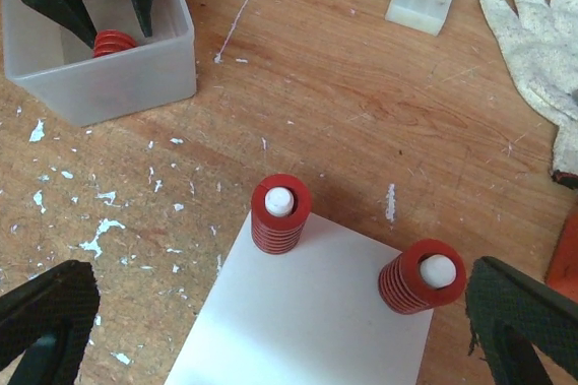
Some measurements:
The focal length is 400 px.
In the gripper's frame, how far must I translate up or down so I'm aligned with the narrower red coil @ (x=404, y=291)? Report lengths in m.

0.076 meters down.

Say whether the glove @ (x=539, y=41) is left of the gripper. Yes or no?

No.

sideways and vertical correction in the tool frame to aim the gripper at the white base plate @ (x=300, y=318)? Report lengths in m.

0.010 meters right, 0.113 meters down.

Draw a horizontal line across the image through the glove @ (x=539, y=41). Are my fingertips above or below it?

Below.

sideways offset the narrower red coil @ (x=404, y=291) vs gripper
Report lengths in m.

0.058 meters right.

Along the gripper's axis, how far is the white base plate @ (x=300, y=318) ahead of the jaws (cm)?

8.0 centimeters.

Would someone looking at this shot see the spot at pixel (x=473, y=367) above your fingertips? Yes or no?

No.

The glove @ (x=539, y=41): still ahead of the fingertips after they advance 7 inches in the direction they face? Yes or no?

Yes.

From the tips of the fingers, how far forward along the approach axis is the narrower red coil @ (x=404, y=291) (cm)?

6.6 centimeters.

